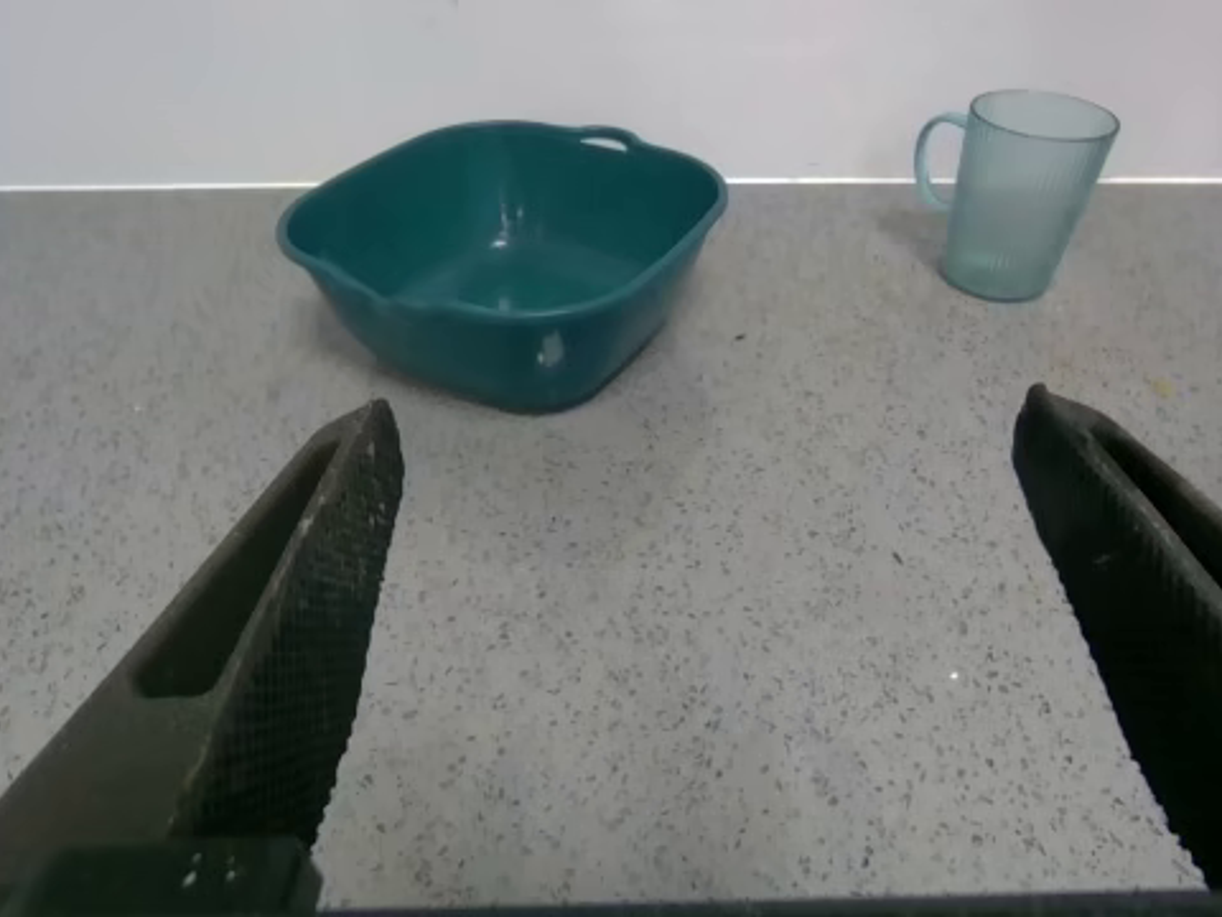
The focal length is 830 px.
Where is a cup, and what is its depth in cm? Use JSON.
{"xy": [1055, 161], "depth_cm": 46.0}
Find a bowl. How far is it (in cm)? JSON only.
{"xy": [495, 250], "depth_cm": 55.2}
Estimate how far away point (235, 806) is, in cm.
7.1
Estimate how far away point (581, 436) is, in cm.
42.6
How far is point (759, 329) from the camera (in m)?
0.500
